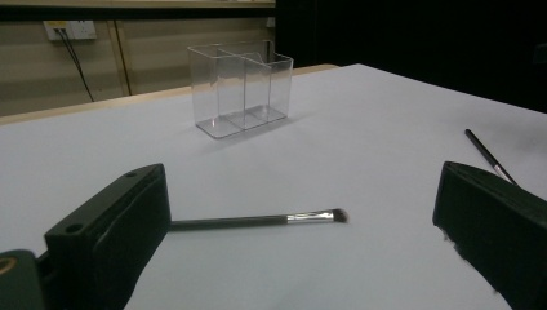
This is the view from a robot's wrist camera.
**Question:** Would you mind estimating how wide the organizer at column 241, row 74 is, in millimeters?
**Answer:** 130 millimetres

